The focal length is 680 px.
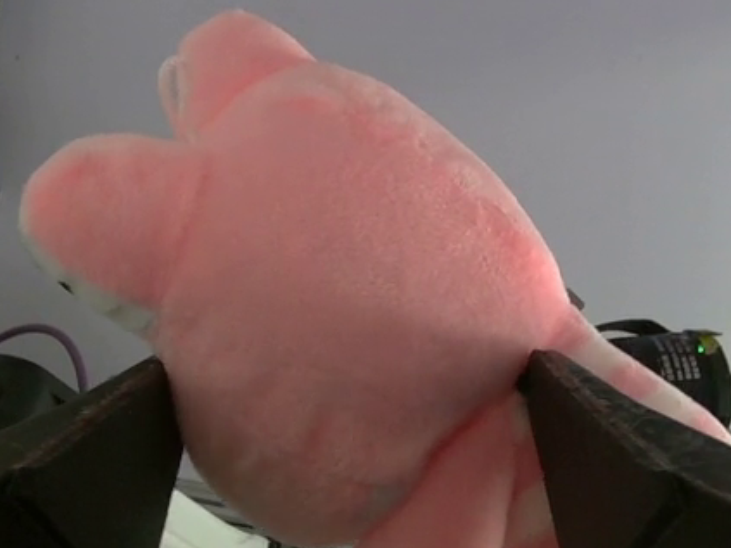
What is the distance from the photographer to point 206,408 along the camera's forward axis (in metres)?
0.132

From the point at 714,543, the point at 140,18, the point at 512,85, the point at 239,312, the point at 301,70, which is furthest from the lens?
the point at 512,85

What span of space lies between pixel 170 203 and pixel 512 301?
0.233 feet

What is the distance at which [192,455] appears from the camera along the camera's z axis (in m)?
0.139

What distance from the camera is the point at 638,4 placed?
615 mm

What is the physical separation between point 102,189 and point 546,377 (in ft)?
0.300

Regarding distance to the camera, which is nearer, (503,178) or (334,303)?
(334,303)

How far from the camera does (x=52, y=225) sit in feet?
0.413

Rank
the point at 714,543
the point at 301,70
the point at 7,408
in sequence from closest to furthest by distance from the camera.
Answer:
the point at 714,543 → the point at 301,70 → the point at 7,408

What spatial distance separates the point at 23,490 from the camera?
0.081 meters

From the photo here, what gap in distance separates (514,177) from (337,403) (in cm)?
56.8

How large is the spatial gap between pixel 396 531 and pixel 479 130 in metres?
0.555

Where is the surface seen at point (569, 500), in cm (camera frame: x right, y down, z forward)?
(3.5, 3.9, 11.4)

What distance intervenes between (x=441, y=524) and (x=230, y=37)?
0.391ft

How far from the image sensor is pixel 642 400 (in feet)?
0.492

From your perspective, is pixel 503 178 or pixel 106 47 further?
pixel 503 178

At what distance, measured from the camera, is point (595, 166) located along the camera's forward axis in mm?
668

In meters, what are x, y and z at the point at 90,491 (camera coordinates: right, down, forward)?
(-0.040, 0.032, 0.098)

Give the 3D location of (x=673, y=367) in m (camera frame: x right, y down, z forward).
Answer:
(0.153, 0.046, 0.329)

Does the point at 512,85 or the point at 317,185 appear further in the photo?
the point at 512,85

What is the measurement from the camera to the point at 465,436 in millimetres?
140

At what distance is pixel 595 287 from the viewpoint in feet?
2.356

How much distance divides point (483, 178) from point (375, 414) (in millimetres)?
56
